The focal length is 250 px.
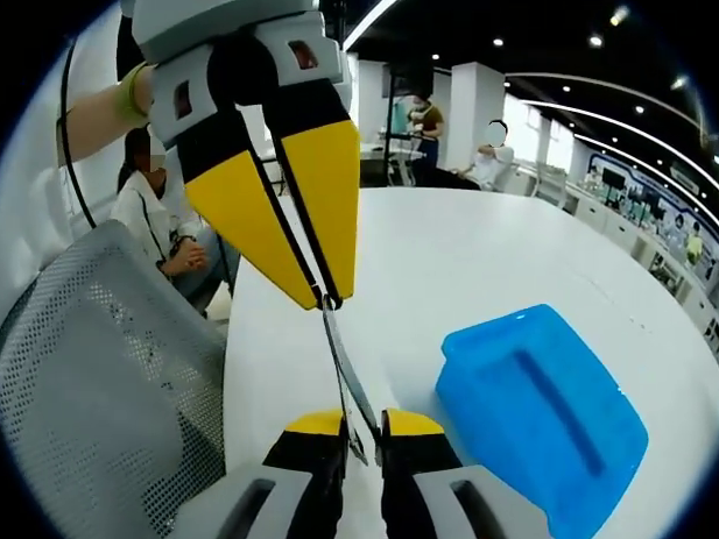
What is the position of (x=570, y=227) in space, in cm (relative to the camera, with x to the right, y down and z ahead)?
(68.3, -15.4, 57.6)

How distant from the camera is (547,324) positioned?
162 millimetres

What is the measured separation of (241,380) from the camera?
16.5cm

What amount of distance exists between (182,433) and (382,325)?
19.9 centimetres

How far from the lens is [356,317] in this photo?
9.15 inches

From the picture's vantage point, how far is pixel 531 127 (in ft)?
12.075

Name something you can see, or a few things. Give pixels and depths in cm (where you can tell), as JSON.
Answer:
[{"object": "tweezers", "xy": [345, 374]}, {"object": "blue container", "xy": [547, 399], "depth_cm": 13.9}]

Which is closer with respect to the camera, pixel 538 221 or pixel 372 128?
pixel 538 221

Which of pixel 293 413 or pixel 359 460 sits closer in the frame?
pixel 359 460

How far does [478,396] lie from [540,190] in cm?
297.7

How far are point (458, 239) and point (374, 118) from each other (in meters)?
4.164

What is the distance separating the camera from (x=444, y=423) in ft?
0.458

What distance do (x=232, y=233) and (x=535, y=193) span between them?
10.105 feet

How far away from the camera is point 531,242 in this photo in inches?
16.45

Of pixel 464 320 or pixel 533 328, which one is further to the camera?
pixel 464 320

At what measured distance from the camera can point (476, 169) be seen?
1890mm

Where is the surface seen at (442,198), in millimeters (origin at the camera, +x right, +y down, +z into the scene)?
(220, -194, 618)

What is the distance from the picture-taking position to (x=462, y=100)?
2.823m
